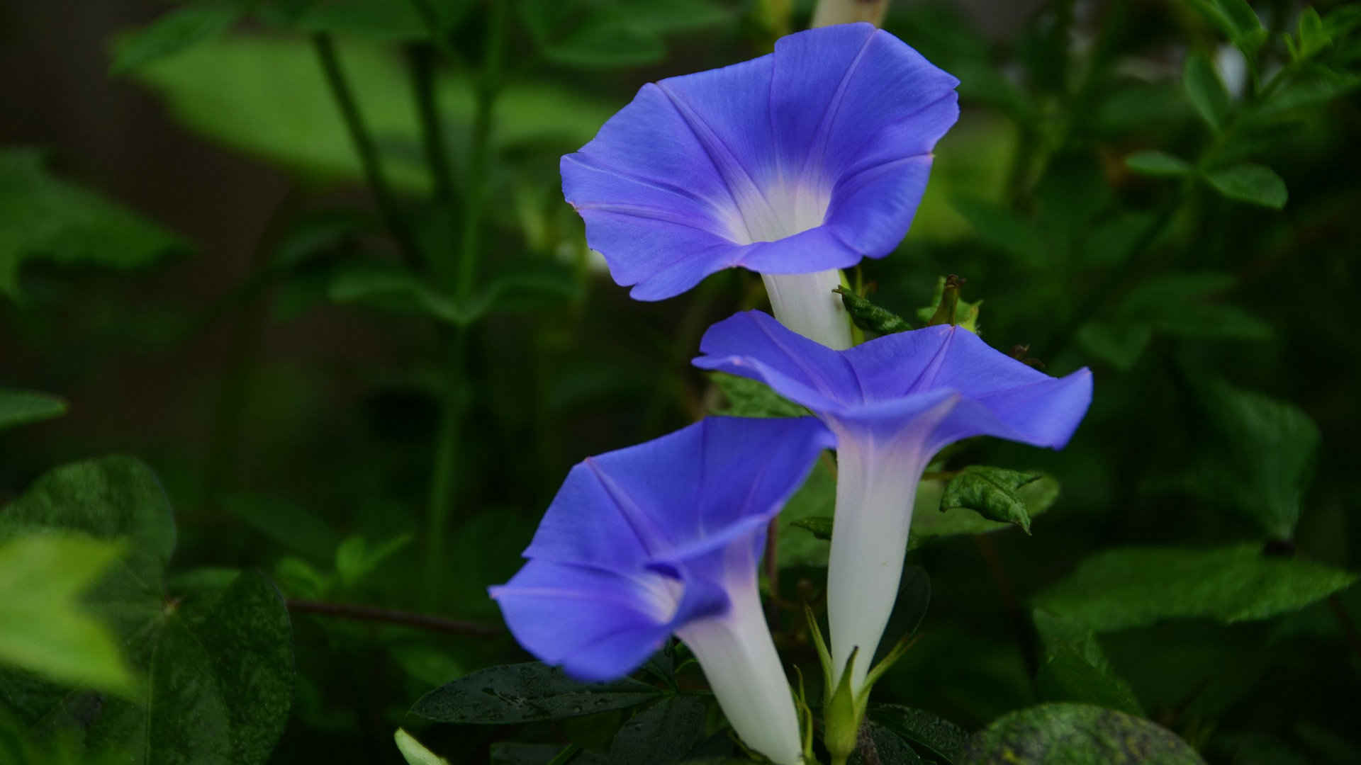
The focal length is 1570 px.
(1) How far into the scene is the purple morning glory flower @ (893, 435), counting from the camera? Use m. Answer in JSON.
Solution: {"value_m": 0.233}
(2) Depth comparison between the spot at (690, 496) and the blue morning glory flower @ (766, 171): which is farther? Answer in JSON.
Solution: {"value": "blue morning glory flower @ (766, 171)"}
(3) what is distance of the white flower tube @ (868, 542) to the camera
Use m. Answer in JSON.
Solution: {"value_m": 0.241}
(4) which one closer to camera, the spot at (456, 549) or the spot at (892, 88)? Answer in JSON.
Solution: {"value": "spot at (892, 88)"}
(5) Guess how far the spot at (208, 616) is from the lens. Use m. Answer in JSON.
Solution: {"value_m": 0.281}
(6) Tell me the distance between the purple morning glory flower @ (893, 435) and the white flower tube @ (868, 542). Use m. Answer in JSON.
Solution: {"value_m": 0.019}
